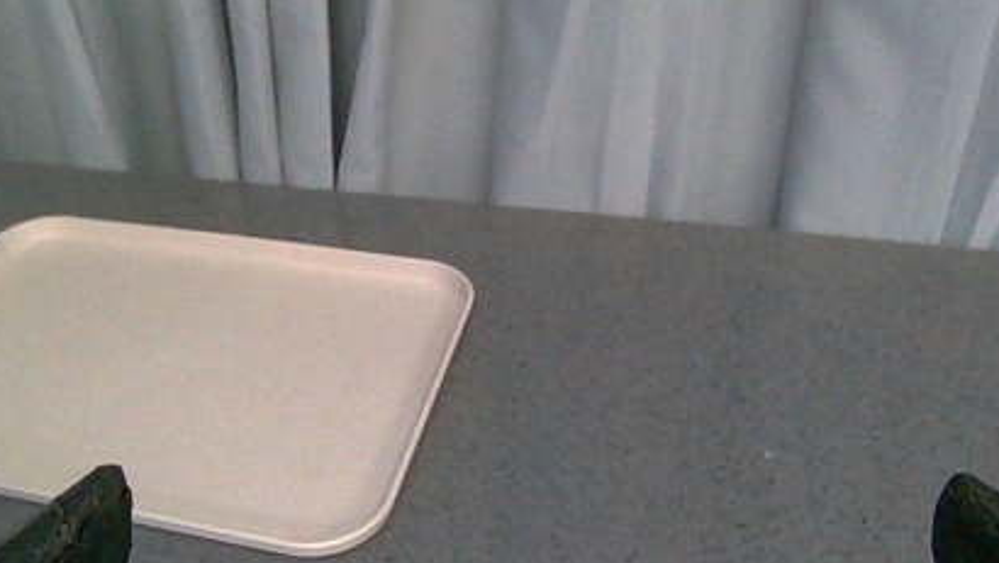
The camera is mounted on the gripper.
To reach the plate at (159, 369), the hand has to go left.
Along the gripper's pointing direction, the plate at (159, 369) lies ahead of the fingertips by 34.9 cm.
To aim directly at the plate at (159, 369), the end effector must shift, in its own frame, down.
